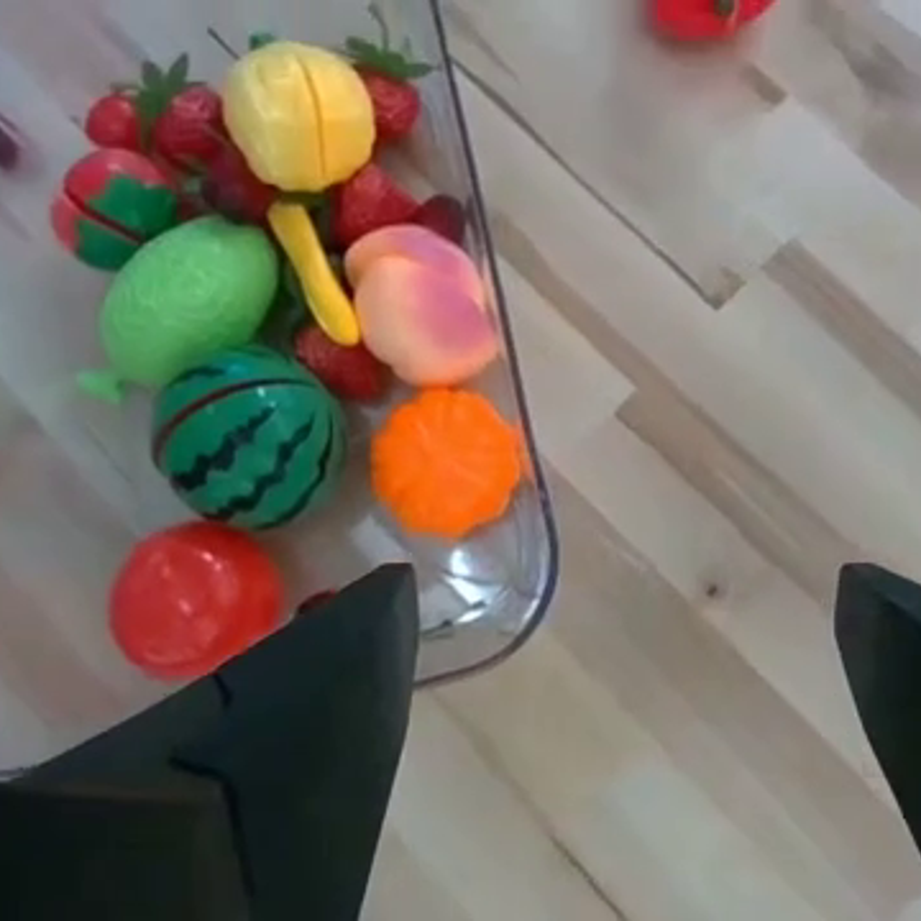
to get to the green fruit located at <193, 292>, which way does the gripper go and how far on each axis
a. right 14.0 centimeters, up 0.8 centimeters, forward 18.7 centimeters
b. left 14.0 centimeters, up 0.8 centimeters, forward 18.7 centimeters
b
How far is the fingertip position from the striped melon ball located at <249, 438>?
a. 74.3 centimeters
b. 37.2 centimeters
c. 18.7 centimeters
c
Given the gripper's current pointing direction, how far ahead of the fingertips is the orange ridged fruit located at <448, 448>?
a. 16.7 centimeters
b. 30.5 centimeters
a
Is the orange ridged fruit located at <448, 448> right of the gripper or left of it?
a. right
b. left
b
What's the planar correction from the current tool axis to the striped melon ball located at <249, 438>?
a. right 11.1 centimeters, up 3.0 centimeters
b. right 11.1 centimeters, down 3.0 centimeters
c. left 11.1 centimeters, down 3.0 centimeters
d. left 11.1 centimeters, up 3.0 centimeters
c
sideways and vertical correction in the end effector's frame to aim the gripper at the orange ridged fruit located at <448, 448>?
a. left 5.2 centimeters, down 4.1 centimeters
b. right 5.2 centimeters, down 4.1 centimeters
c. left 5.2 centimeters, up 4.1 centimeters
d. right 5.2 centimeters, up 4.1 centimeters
a
